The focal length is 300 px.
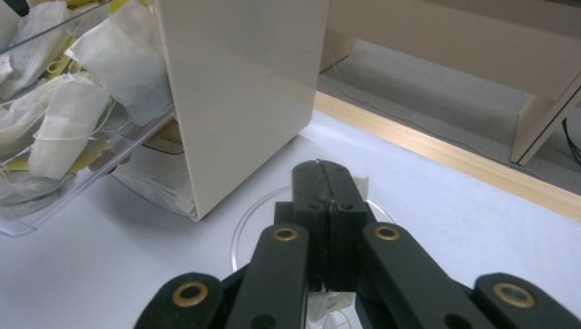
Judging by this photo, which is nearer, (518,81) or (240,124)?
(240,124)

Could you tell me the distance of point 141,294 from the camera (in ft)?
0.617

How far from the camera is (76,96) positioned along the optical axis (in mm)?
109

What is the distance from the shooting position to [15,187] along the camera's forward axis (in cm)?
10.7

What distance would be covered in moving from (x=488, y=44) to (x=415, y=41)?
281 millimetres

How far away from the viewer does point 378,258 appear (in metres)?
0.063

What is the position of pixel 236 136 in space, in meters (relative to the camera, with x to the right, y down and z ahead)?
(-0.036, -0.019, 0.200)

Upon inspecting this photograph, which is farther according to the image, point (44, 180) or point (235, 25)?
point (235, 25)

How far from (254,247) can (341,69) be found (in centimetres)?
192.1

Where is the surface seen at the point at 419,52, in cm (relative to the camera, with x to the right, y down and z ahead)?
(59.1, -50.7, 134.7)

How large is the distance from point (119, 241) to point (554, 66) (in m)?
1.502

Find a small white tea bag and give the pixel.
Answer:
(358, 187)

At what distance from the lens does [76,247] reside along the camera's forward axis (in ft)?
0.679

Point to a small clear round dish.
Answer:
(256,220)

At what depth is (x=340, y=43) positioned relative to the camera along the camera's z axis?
6.382 ft

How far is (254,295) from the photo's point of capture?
5.2 centimetres

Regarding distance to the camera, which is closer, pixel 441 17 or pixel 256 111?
pixel 256 111

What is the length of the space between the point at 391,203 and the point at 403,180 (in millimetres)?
35

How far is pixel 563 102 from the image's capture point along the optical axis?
1167 mm
